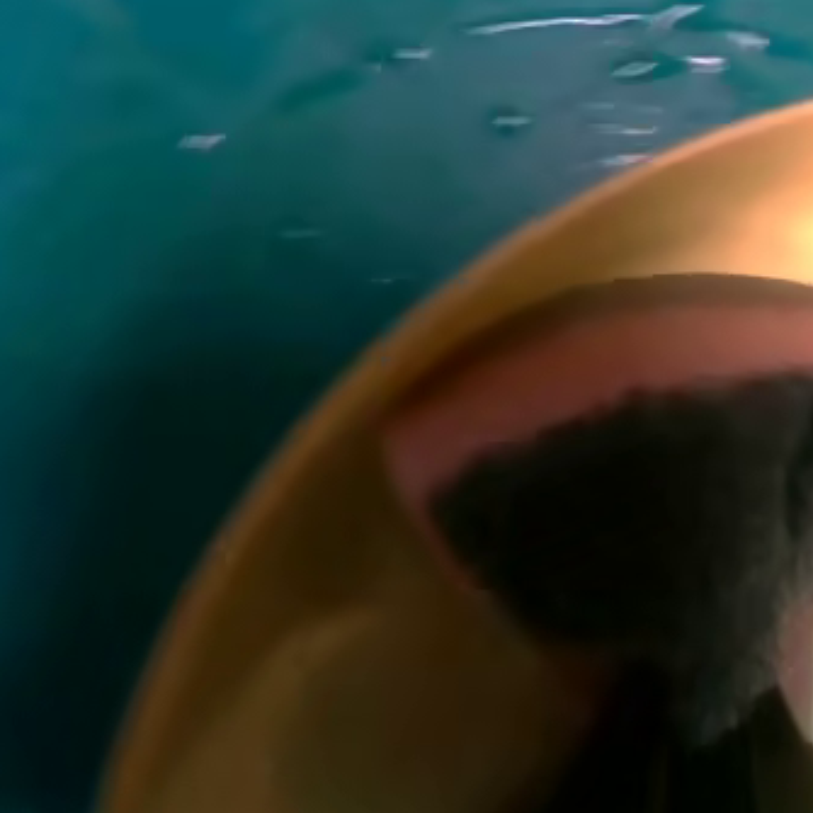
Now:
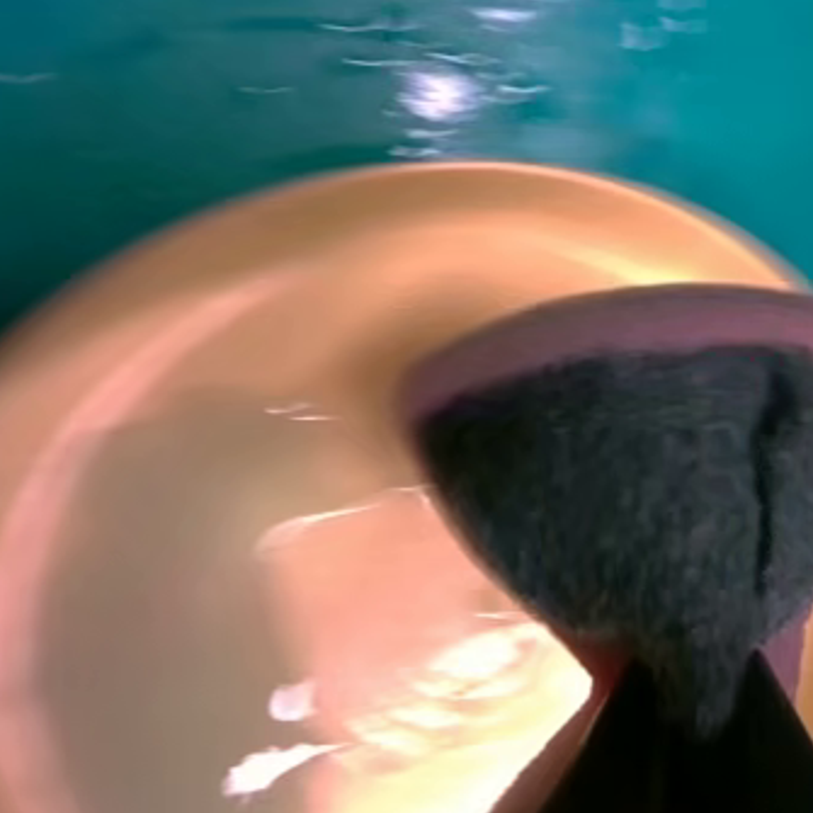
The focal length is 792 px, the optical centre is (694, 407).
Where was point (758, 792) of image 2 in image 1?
on the gripper
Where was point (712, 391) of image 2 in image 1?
moved
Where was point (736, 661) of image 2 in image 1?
on the gripper
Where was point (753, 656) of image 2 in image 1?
on the gripper
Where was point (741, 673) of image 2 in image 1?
on the gripper
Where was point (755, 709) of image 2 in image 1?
on the gripper
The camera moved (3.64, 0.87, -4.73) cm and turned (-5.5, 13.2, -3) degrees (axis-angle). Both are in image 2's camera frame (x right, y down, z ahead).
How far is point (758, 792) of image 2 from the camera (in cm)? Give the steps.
Match in image 1: it moves with the camera, so can't triangulate
Estimated depth ≈ 6.1 cm
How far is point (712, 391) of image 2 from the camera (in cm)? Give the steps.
Match in image 1: it moved, so can't triangulate
Estimated depth ≈ 10.0 cm
